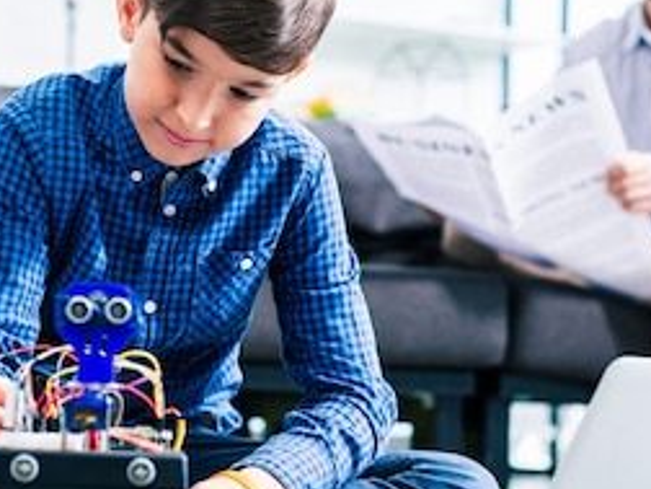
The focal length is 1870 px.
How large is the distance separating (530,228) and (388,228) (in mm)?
241

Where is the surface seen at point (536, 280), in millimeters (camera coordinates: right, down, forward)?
(319, 55, 2841)

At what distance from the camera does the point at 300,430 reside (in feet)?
4.48

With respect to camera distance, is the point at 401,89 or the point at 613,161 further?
the point at 401,89

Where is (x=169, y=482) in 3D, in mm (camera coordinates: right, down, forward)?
(-86, 131, 1035)

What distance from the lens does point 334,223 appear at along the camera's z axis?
143 centimetres

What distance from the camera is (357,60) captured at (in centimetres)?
510

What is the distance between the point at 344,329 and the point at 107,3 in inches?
139

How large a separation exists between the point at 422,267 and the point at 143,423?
4.64ft

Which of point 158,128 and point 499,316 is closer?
point 158,128

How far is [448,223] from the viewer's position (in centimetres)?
284

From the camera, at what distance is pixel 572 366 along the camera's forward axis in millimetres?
2840

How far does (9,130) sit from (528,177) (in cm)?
137

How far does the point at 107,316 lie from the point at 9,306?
317 mm

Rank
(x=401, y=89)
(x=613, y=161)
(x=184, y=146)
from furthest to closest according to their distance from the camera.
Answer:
(x=401, y=89) → (x=613, y=161) → (x=184, y=146)

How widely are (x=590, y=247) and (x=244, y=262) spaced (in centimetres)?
141

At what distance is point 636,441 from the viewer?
3.75 ft

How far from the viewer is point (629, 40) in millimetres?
3052

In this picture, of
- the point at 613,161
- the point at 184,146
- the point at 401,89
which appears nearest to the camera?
the point at 184,146

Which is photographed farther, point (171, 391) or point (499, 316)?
point (499, 316)

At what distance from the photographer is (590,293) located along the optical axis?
2.84 metres

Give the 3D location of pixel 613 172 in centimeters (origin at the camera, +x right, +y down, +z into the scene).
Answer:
(40, -10, 263)

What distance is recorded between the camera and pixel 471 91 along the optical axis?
521cm
